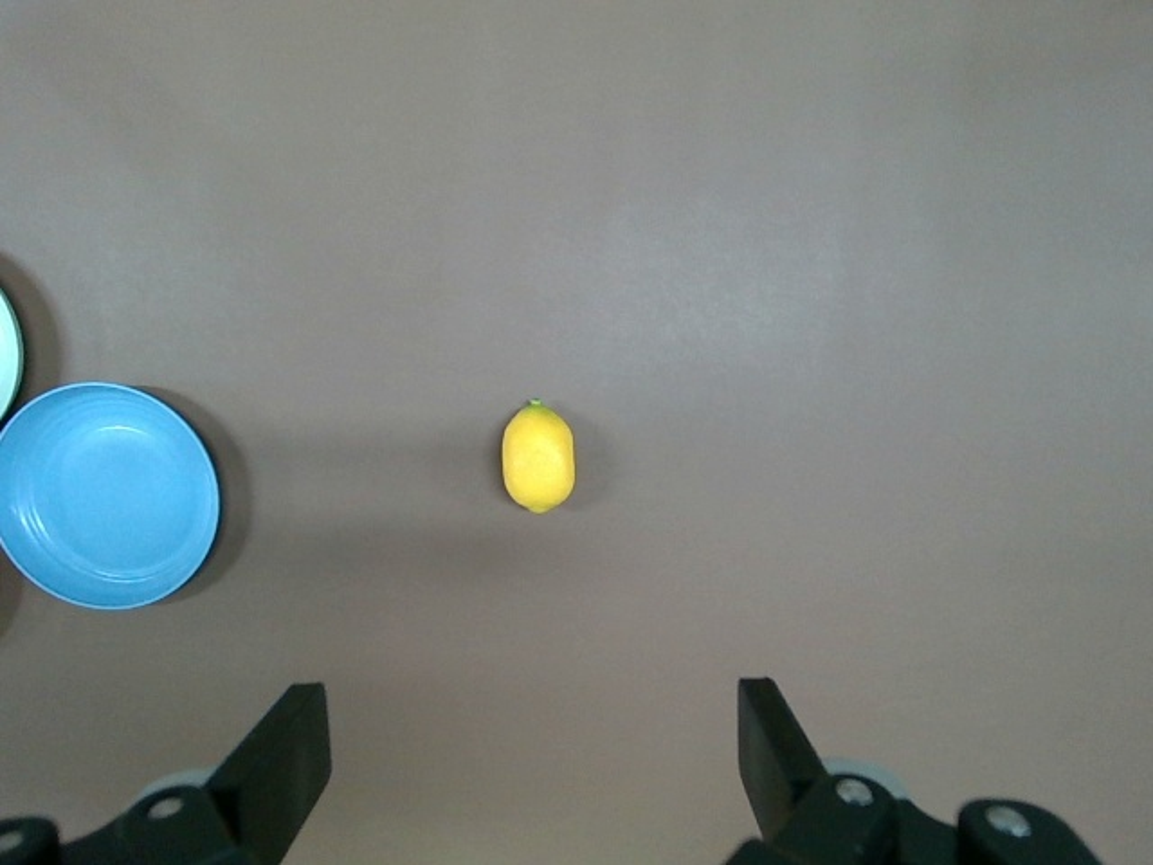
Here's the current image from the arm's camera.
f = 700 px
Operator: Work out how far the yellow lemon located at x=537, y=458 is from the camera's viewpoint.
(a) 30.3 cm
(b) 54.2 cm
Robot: (b)
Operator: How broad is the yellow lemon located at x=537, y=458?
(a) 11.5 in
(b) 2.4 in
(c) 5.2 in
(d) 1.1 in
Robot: (b)
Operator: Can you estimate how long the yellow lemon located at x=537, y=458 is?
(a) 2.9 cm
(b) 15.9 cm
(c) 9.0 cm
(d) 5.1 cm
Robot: (c)
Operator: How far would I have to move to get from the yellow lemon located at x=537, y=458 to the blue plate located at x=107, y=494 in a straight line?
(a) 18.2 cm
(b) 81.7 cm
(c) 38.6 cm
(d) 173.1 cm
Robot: (c)
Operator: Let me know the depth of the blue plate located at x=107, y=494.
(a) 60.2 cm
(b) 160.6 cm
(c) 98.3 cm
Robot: (a)
